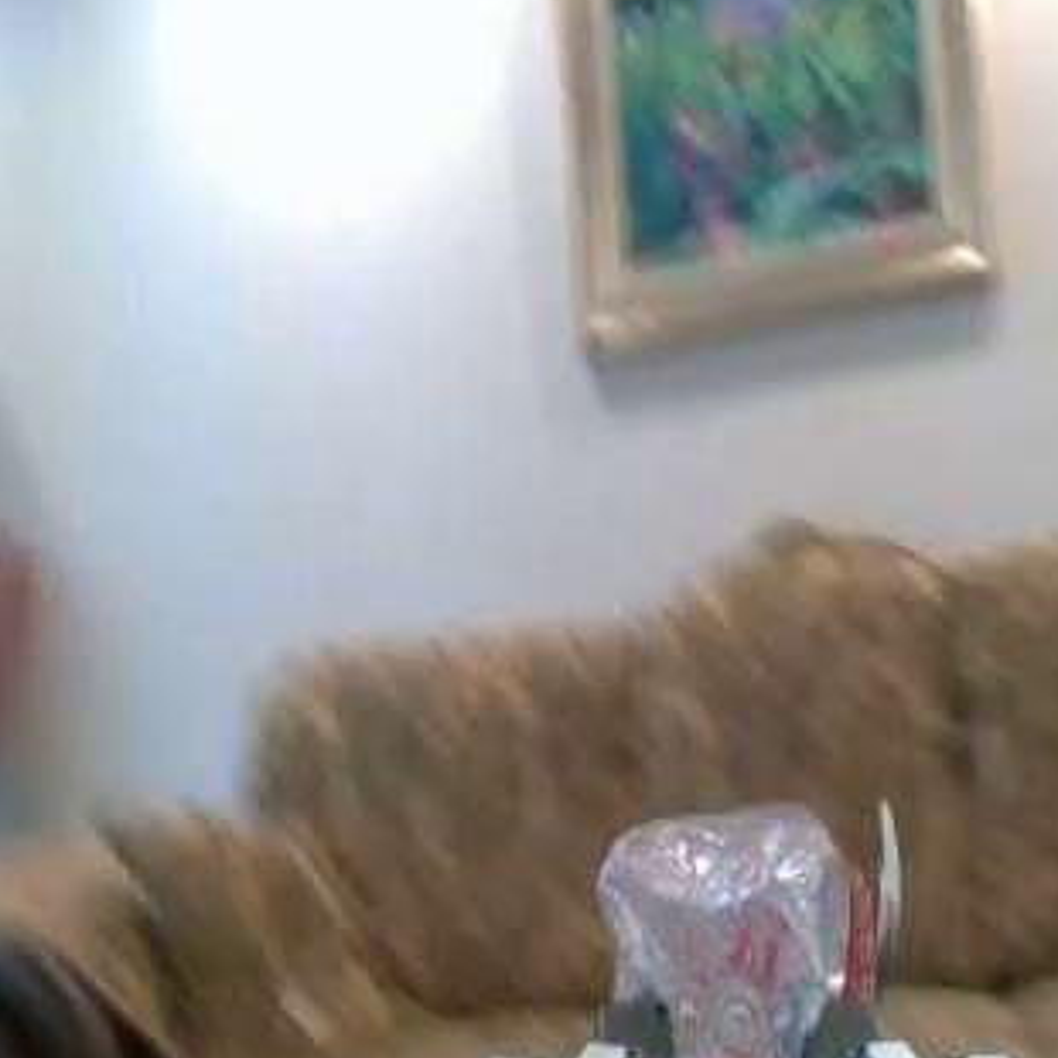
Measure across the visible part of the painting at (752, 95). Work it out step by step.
Real size ≈ 75.7 cm
Edges: (571, 109), (969, 80)
Apparent size = √((969 − 571)² + (109 − 80)²) = 399 px
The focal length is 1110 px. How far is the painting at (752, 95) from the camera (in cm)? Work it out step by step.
Depth = focal length × real size / apparent size = 1110 × 75.7 / 399 = 210.6 cm
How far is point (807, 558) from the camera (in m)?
1.887
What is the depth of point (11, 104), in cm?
250.4
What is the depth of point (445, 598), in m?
2.237
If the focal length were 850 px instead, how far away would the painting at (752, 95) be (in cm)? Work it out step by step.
Depth = focal length × real size / apparent size = 850 × 75.7 / 399 = 161.3 cm
